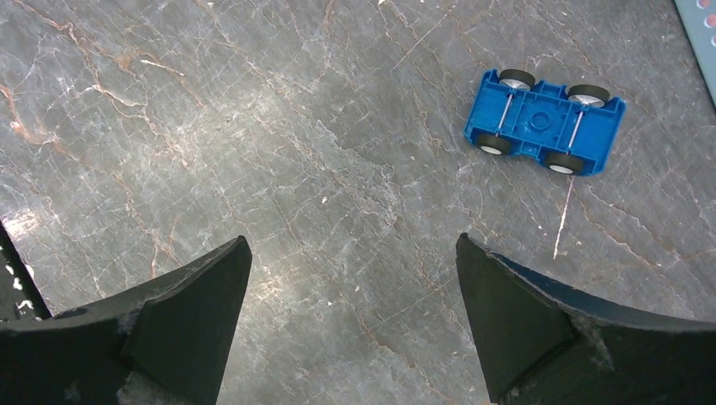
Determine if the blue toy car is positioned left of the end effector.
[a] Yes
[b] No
b

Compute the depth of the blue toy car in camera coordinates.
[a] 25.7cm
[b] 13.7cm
a

